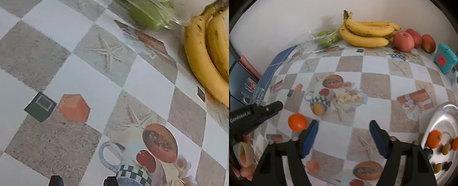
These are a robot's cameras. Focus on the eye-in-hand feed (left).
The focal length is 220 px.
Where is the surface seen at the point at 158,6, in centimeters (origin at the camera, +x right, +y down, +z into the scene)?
(6.2, -12.0, 28.0)

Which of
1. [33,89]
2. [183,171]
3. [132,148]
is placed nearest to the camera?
[33,89]

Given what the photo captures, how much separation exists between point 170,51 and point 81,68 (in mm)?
173

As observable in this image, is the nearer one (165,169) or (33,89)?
(33,89)

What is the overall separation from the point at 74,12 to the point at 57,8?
23mm

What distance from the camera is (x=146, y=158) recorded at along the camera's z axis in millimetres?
214

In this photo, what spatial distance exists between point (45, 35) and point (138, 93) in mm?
119

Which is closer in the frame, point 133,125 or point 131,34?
point 133,125

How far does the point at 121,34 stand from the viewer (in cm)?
28.5

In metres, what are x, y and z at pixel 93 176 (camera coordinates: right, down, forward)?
(-0.017, 0.071, 0.176)

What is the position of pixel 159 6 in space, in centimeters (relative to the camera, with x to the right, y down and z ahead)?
(6.4, -12.0, 28.0)

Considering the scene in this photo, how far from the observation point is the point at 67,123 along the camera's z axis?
18.6cm

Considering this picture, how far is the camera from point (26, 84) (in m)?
0.183

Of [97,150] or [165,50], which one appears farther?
[165,50]

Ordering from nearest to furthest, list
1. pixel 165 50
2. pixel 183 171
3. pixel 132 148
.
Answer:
pixel 132 148 → pixel 183 171 → pixel 165 50

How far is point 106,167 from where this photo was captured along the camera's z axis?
0.185 meters

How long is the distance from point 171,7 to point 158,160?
0.236m

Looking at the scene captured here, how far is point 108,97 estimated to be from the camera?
22.3 centimetres

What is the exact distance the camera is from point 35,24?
217 mm

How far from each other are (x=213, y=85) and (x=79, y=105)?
22.9 cm

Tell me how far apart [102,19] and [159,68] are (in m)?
0.099

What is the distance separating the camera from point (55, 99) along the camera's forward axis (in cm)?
19.1

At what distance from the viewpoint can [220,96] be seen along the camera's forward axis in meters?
0.330
